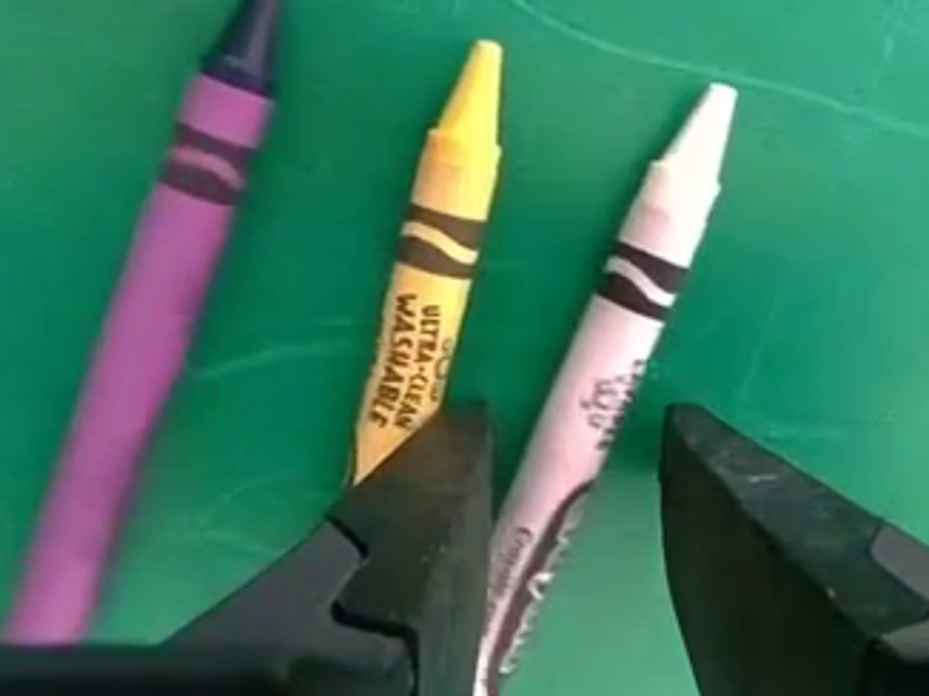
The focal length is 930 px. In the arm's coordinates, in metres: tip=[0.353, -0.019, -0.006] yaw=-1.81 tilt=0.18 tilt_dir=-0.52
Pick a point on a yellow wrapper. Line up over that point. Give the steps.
Yellow wrapper: pixel (417, 332)
Where the gripper would land: (595, 453)
Error right in the image ≈ -0.021 m
Error up in the image ≈ 0.017 m
Image right, in the arm's axes = (cos(yaw), sin(yaw)) = (cos(-1.81), sin(-1.81)) = (-0.237, -0.972)
Image up, in the arm's axes = (-sin(yaw), cos(yaw)) = (0.972, -0.237)
Move = error right × image right + error up × image up = -0.021 × (-0.237, -0.972) + 0.017 × (0.972, -0.237) = (0.022, 0.016) m
New position = tip + move = (0.353, -0.019) + (0.022, 0.016) = (0.375, -0.003) m
Distance to move = √(0.022² + 0.016²) = 0.027 m
Lined up to begin with (within 0.02 m)? 0.027 ≥ 0.02, so no
